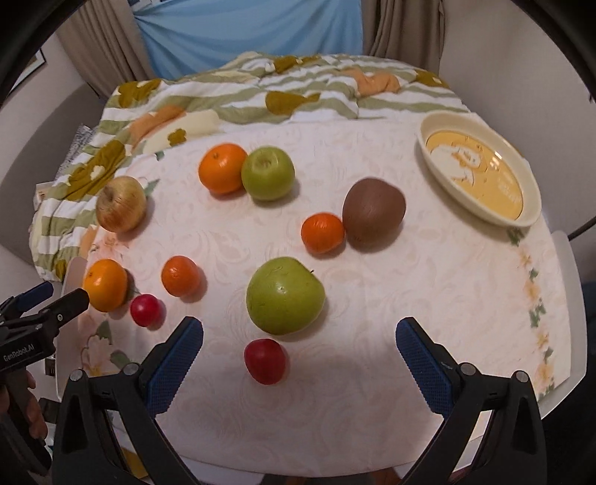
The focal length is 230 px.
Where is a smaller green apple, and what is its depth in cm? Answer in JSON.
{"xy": [267, 172], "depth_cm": 19.4}
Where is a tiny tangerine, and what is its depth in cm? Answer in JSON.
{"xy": [322, 232], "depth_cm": 17.6}
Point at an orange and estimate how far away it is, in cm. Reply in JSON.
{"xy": [222, 172], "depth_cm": 21.0}
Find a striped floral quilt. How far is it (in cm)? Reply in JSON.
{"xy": [298, 90], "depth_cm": 66.3}
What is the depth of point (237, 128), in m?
0.59
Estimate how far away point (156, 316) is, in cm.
18.0
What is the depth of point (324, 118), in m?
0.48
